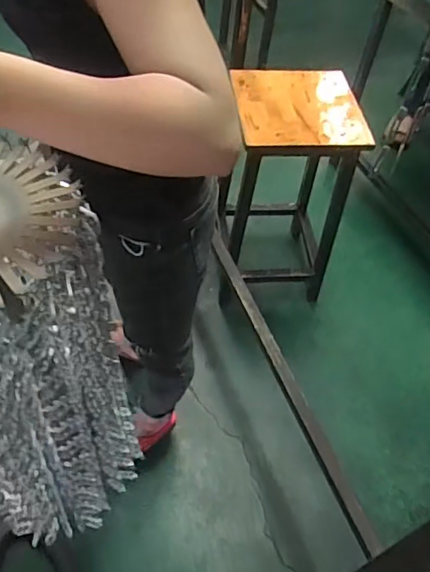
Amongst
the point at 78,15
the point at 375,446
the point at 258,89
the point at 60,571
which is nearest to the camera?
the point at 78,15

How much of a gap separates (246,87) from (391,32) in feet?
2.081

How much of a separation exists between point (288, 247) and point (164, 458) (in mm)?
836

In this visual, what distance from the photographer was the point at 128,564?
4.031ft

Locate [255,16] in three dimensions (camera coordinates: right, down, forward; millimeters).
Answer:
(169, -1127, 2205)

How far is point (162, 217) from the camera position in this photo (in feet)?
2.706

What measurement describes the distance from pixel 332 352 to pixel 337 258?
0.453 metres

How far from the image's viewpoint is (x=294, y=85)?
4.412 feet

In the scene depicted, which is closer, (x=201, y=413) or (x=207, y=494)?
(x=207, y=494)

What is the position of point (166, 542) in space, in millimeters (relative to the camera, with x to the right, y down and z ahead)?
(-110, 581, 1261)

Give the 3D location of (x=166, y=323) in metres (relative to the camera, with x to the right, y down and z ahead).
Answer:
(-0.087, 0.066, 0.970)

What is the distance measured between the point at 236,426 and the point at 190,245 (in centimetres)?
78.1

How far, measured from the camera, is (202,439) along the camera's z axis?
1.448 metres

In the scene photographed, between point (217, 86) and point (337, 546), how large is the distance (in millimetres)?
1169

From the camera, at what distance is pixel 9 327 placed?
0.467m

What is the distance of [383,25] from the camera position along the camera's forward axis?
1.662 m

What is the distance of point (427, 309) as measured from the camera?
1.806m

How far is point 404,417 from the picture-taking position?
1504 millimetres

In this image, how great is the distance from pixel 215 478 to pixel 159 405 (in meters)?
0.252

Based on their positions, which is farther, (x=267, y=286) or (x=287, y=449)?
(x=267, y=286)

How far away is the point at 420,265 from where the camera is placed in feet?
6.029

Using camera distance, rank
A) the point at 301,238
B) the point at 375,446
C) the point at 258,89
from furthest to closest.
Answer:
the point at 301,238, the point at 375,446, the point at 258,89

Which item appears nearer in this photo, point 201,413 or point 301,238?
point 201,413
